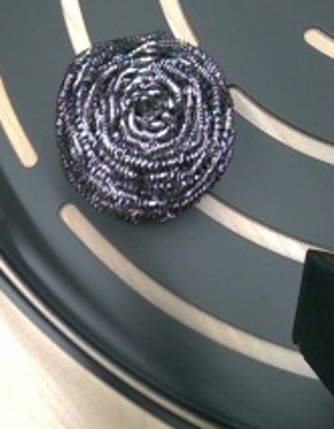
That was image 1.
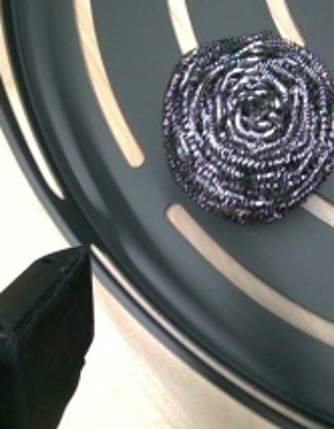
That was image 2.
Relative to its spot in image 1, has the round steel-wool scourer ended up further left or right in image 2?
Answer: right
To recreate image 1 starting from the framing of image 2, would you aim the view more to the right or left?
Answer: right
